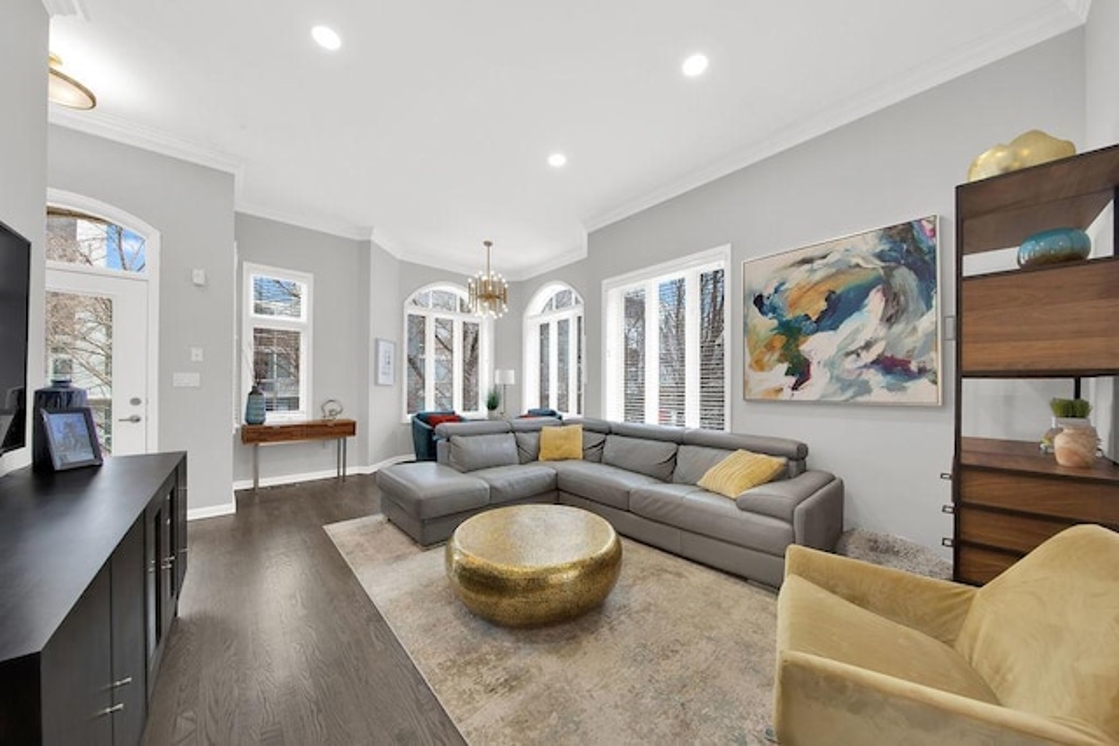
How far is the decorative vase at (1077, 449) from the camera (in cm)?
160.9
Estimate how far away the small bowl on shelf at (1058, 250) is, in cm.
155.0
